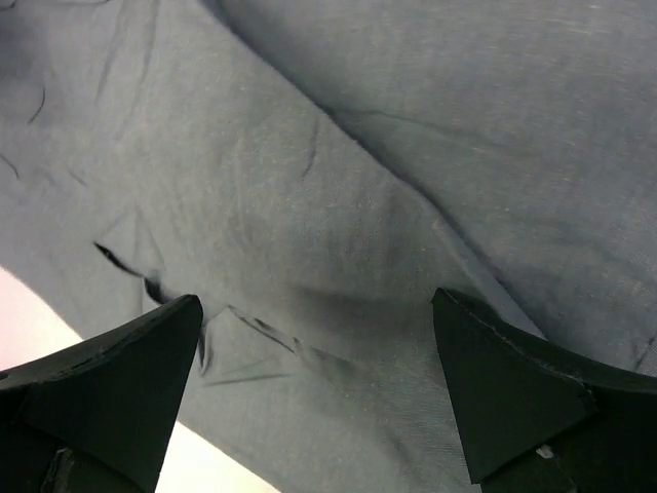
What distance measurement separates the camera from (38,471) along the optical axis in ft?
0.223

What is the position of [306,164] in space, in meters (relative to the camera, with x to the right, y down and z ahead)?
(-0.010, -0.033, 0.161)

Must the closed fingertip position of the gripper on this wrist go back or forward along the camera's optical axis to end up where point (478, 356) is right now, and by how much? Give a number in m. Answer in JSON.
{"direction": "back", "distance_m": 0.044}

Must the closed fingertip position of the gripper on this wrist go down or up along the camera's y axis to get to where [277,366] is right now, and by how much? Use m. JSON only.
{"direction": "down", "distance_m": 0.036}

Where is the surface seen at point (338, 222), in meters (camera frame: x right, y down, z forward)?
(0.003, -0.010, 0.156)

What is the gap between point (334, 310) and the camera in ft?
0.542

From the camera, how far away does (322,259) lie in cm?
16.1

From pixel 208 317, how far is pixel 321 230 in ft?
0.288

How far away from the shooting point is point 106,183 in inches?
9.03

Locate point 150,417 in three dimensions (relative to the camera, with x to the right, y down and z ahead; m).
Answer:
(-0.048, 0.045, 0.107)

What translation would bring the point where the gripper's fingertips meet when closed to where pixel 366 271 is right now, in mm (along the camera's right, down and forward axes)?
(19, -11, 5)

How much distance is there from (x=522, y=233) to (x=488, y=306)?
0.084ft

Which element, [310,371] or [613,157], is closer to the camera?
[613,157]

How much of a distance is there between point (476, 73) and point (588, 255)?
0.214 ft

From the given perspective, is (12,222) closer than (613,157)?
No

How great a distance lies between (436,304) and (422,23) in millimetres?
94

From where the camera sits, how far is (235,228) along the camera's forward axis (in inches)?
7.10

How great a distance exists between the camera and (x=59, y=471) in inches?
2.85

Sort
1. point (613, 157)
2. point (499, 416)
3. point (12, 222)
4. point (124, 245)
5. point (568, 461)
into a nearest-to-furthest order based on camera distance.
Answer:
point (568, 461) < point (499, 416) < point (613, 157) < point (124, 245) < point (12, 222)

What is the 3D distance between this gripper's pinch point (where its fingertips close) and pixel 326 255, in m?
0.021

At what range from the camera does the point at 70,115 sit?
0.765ft

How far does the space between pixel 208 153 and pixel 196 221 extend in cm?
3.3

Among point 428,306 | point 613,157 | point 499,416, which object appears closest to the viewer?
point 499,416

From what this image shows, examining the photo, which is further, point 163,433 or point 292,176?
point 292,176

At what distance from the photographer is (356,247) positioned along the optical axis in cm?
15.4

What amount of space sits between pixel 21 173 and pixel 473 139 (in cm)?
29.2

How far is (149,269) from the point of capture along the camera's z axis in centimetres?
22.5
